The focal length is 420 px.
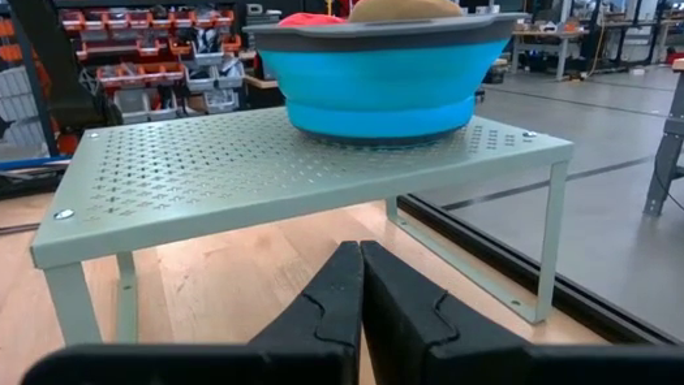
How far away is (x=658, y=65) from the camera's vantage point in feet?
19.92

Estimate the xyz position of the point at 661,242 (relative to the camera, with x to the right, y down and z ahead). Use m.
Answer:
(1.642, 0.259, 2.258)

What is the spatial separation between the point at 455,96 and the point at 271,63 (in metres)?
0.12

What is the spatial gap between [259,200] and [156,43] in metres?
2.55

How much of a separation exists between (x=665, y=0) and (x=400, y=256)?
6.51 metres

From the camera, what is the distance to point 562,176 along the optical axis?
30.2 centimetres

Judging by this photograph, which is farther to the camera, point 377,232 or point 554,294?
point 377,232

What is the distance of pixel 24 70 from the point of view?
245.1cm

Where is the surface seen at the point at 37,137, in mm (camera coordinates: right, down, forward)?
(-2010, -364, 2631)

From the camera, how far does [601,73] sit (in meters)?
6.46

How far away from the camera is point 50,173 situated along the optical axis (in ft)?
2.18

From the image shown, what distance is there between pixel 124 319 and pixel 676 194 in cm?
336.6

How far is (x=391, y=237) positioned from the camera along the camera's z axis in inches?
19.40

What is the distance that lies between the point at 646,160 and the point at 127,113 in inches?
148.05

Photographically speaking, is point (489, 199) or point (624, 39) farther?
point (624, 39)

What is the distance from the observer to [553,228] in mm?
319

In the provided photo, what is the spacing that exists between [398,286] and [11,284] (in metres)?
0.49

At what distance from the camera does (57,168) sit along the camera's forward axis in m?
0.69

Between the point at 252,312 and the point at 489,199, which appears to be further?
the point at 489,199

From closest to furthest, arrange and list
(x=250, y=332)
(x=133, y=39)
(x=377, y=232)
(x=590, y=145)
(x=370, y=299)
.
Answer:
1. (x=370, y=299)
2. (x=250, y=332)
3. (x=377, y=232)
4. (x=133, y=39)
5. (x=590, y=145)

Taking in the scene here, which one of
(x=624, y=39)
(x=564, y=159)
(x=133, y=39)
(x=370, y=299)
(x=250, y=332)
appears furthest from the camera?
(x=624, y=39)

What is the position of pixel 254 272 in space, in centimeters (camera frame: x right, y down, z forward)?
(-9.0, 8.2, 42.8)

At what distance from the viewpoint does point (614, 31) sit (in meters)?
5.89
